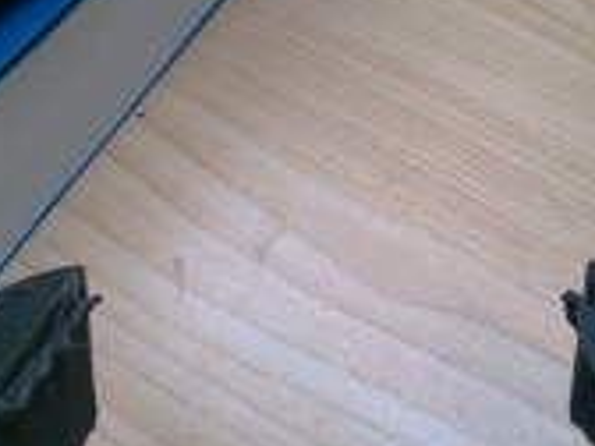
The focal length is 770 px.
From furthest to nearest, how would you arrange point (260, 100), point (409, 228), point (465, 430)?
point (260, 100), point (409, 228), point (465, 430)

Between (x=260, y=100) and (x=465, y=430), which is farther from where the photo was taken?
(x=260, y=100)

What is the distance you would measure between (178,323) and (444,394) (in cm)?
5.2

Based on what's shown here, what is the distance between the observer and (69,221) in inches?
6.33

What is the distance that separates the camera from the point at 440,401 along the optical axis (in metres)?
0.139

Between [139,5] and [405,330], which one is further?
[139,5]

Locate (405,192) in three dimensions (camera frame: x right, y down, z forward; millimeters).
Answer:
(23, -6, 169)

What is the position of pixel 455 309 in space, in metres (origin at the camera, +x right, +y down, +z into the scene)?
(0.031, 0.017, 0.151)

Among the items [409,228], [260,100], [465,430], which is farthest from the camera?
[260,100]

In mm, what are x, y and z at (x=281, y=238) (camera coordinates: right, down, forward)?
(-3, 3, 160)

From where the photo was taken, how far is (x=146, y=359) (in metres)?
0.142

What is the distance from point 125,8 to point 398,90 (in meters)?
0.067

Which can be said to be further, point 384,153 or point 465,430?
point 384,153

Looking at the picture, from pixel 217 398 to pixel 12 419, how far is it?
2.93 inches

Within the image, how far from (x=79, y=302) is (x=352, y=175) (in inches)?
3.63

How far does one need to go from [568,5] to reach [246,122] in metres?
0.095

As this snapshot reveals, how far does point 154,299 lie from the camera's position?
15.0cm

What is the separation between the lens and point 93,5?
15.3 cm

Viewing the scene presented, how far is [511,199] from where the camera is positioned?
0.169 meters

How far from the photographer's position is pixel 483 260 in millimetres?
159

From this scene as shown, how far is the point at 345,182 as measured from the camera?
170mm

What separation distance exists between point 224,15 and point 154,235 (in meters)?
0.072

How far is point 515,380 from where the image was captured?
143 millimetres
